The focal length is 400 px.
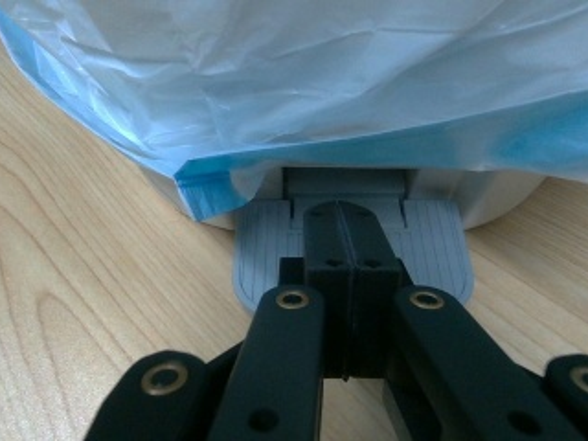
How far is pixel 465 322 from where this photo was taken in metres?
0.07

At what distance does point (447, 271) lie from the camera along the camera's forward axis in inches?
3.75

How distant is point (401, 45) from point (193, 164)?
0.149 ft

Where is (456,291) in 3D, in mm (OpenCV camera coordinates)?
(38, 16, 92)

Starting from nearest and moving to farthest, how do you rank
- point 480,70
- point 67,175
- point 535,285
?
1. point 480,70
2. point 535,285
3. point 67,175

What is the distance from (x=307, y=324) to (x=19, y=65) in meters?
0.09

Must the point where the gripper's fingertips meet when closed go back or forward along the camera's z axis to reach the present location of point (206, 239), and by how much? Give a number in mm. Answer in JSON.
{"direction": "forward", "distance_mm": 26}

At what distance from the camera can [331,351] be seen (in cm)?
7.9

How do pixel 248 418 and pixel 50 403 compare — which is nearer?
pixel 248 418

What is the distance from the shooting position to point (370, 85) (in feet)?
0.24

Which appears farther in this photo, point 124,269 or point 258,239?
point 124,269

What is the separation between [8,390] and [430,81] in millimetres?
130

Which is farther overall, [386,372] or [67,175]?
[67,175]

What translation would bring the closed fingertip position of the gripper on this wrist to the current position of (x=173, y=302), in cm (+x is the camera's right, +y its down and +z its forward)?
(-4.6, 1.9, 1.2)

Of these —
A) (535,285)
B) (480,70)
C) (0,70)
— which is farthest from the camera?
(0,70)

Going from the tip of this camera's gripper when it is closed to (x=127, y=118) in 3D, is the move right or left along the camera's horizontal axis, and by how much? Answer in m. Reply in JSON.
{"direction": "left", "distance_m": 0.046}

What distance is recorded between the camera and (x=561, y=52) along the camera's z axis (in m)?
0.07

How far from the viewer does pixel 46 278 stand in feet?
0.42

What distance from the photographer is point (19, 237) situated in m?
0.14

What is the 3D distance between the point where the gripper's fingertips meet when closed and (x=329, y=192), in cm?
1.5

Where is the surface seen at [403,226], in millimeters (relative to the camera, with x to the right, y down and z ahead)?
(28, 2, 104)

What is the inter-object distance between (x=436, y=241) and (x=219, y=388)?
0.209ft

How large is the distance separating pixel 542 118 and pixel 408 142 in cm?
2.4

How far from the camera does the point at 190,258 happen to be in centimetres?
13.4

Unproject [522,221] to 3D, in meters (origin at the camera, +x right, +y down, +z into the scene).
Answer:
(0.082, 0.000, 0.142)

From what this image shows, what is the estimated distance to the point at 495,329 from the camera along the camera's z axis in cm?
11.7

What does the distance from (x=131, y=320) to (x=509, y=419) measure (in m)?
0.10
